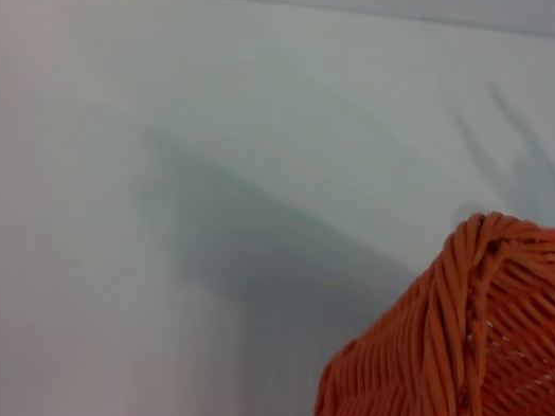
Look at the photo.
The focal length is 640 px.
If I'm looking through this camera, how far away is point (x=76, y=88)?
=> 31.2 cm
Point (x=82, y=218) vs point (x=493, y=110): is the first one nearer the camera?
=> Yes
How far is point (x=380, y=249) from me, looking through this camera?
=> 39.3 cm
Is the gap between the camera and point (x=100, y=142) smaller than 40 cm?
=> Yes
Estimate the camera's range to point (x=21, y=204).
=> 27.1 cm
